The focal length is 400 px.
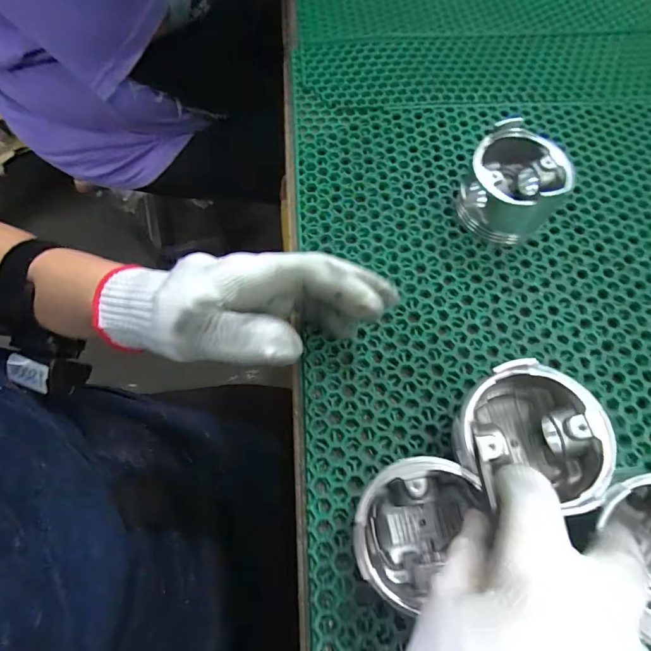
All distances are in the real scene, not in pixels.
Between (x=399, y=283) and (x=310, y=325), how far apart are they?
78mm

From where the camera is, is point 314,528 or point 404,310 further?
point 404,310

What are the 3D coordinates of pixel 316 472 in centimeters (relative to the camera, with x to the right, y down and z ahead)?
(-0.5, 9.3, 25.3)

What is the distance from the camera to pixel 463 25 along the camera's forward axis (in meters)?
0.428

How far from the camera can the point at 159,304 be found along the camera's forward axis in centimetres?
21.5

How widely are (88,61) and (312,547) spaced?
502 millimetres

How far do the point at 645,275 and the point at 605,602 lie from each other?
258mm

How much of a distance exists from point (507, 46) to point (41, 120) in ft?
1.960

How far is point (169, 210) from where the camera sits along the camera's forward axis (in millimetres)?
815

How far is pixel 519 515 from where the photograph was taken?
0.529ft

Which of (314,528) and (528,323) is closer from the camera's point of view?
(314,528)

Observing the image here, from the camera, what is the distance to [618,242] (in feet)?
1.052

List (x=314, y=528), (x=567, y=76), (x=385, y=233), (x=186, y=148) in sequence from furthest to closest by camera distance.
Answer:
(x=186, y=148), (x=567, y=76), (x=385, y=233), (x=314, y=528)

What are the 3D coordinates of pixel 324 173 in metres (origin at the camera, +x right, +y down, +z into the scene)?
(-0.001, -0.131, 0.345)

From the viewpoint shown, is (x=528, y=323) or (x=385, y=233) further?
(x=385, y=233)

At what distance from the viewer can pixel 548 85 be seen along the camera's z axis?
1.286ft

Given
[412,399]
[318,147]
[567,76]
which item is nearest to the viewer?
[412,399]

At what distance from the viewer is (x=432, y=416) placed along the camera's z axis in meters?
0.267

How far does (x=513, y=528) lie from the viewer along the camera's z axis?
0.518ft

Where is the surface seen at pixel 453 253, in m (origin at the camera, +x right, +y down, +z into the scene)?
(0.101, -0.057, 0.317)

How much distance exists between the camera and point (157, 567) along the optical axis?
0.280m

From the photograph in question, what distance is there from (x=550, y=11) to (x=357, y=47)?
0.247m

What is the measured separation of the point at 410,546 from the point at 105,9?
0.514m
